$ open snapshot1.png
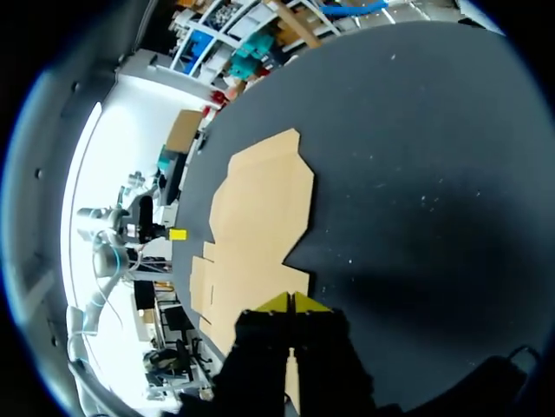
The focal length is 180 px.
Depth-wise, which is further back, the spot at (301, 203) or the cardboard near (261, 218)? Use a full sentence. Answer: For the spot at (301, 203) versus the cardboard near (261, 218), the deeper object is the cardboard near (261, 218).
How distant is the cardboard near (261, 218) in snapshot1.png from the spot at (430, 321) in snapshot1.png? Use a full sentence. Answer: The vector from the spot at (430, 321) in snapshot1.png to the cardboard near (261, 218) in snapshot1.png has a length of 229 mm.
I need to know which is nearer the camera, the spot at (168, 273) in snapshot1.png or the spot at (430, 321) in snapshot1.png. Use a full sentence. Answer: Of the spot at (168, 273) in snapshot1.png and the spot at (430, 321) in snapshot1.png, the camera is closer to the spot at (430, 321) in snapshot1.png.
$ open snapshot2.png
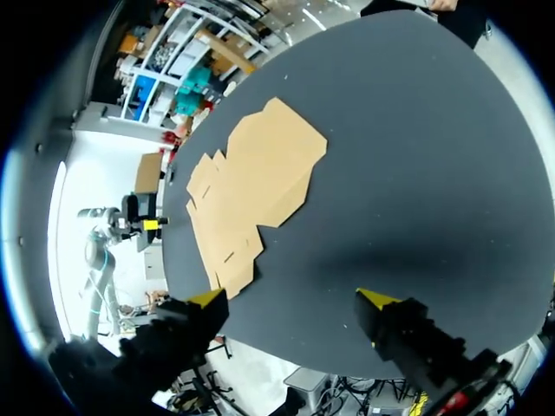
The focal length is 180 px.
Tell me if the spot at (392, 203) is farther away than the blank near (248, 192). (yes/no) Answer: No.
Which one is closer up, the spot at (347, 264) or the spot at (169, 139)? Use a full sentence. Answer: Between the spot at (347, 264) and the spot at (169, 139), the one that comes first in depth is the spot at (347, 264).
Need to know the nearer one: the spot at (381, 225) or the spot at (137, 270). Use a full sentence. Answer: Between the spot at (381, 225) and the spot at (137, 270), the lens is nearest to the spot at (381, 225).
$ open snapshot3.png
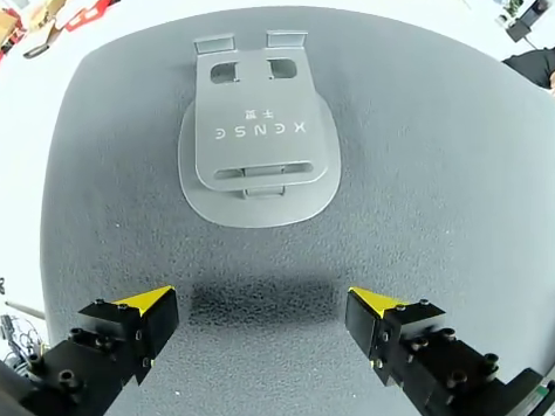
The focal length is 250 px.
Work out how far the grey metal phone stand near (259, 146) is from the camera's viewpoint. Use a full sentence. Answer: The distance from the camera to the grey metal phone stand near (259, 146) is 103 mm.
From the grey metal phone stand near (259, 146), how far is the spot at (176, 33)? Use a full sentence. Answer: As the crow flies, the grey metal phone stand near (259, 146) to the spot at (176, 33) is 119 mm.
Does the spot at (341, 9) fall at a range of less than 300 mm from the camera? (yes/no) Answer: Yes.
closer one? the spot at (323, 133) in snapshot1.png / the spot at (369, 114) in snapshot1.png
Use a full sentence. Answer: Comparing the spot at (323, 133) in snapshot1.png with the spot at (369, 114) in snapshot1.png, the nearer to the camera is the spot at (369, 114) in snapshot1.png.
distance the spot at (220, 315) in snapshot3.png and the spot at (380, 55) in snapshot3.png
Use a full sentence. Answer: The spot at (380, 55) in snapshot3.png lies at a distance from the spot at (220, 315) in snapshot3.png of about 189 mm.
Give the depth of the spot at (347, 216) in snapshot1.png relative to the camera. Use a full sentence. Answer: The distance from the camera to the spot at (347, 216) in snapshot1.png comes out to 163 mm.
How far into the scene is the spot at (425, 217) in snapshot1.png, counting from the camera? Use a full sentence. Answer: The spot at (425, 217) in snapshot1.png is at a depth of 113 mm.
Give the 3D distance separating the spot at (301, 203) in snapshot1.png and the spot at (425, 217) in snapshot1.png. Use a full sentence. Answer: The straight-line distance between the spot at (301, 203) in snapshot1.png and the spot at (425, 217) in snapshot1.png is 129 mm.
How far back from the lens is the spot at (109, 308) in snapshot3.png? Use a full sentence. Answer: The camera is separated from the spot at (109, 308) in snapshot3.png by 65 mm.
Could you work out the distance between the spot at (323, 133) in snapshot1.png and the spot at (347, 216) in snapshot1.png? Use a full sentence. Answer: Measured in 3D, the distance from the spot at (323, 133) in snapshot1.png to the spot at (347, 216) in snapshot1.png is 109 mm.
